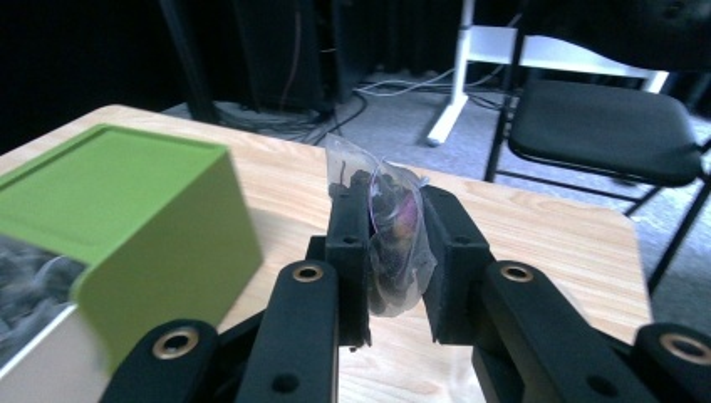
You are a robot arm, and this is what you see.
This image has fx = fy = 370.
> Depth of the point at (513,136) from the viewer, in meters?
Close to 0.822 meters.
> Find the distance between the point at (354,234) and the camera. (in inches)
Approximately 3.1 inches.
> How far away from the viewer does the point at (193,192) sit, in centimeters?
I'd say 24.3 centimeters.
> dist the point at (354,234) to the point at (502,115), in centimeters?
roughly 89.1 centimeters
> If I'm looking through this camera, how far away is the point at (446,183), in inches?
Maybe 16.8 inches.
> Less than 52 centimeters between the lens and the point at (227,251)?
yes
